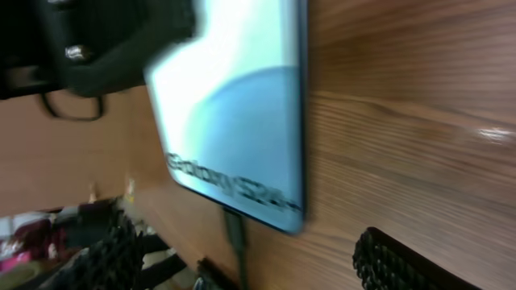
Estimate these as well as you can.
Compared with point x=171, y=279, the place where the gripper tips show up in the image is higher.
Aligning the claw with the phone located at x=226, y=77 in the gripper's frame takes 0.01 m to the left and 0.06 m up.
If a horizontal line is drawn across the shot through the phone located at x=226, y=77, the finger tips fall below it.
